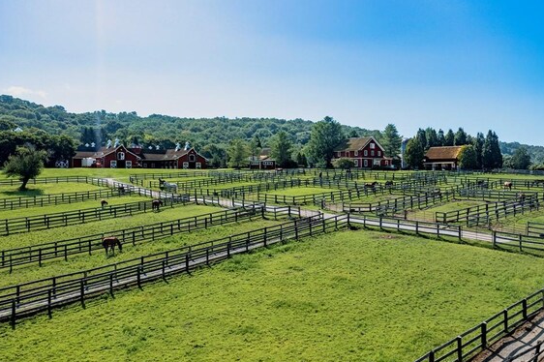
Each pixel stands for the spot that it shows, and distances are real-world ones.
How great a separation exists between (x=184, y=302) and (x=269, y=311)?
10.3 ft

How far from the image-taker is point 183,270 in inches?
676

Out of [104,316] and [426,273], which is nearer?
[104,316]

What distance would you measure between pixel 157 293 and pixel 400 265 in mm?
10316

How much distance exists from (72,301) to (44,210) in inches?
944

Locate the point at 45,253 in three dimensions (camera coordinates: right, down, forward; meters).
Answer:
(-11.19, 3.56, 19.43)

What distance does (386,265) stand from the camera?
17.5 meters

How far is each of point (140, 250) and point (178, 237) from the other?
9.54 ft

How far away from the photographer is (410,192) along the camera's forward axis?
137 ft

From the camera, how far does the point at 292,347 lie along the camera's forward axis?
10772 millimetres

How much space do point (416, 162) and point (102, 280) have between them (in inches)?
2878

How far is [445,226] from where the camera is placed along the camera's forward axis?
24632 millimetres

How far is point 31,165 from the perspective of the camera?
149 feet

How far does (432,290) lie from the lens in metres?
14.5

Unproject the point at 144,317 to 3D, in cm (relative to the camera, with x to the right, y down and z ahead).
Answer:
(-409, 441, 1271)

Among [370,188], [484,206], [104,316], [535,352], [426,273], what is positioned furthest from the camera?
[370,188]

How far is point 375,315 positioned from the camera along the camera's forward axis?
12.6 meters

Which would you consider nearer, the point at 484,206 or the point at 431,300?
the point at 431,300

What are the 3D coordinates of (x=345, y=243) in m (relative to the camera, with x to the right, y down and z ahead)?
(4.02, 3.43, 21.67)

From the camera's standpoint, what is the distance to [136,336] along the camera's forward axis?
37.7 feet

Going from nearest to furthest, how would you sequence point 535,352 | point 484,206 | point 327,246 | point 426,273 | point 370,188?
1. point 535,352
2. point 426,273
3. point 327,246
4. point 484,206
5. point 370,188

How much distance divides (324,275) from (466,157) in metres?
70.0

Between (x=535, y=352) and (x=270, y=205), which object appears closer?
(x=535, y=352)
